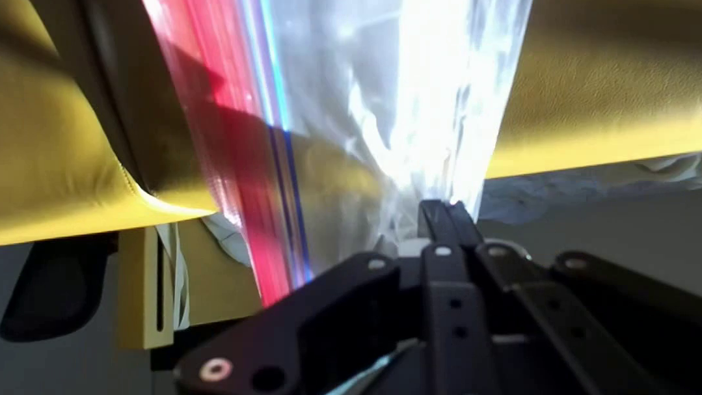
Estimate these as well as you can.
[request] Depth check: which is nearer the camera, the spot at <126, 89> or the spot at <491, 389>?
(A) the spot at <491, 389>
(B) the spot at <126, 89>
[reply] (A) the spot at <491, 389>
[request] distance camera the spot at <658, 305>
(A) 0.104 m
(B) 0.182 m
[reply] (A) 0.104 m
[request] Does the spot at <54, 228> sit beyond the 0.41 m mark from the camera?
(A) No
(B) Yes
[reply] (B) Yes
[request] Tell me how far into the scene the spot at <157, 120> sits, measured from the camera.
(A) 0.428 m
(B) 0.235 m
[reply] (A) 0.428 m
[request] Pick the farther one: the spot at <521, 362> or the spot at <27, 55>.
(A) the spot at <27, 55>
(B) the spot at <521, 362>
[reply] (A) the spot at <27, 55>
